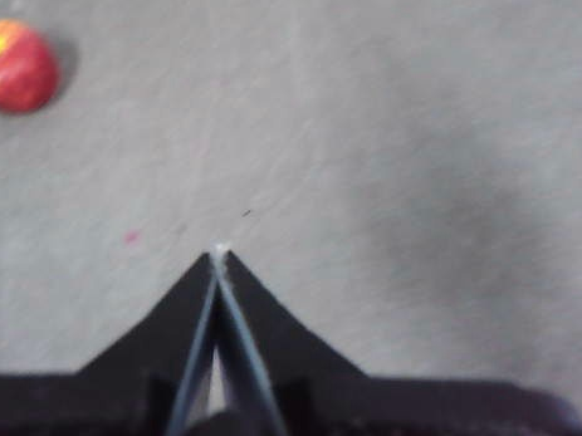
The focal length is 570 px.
In this image, how far are the gripper's fingertips from the apple, in m? Answer in JSON.
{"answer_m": 0.362}
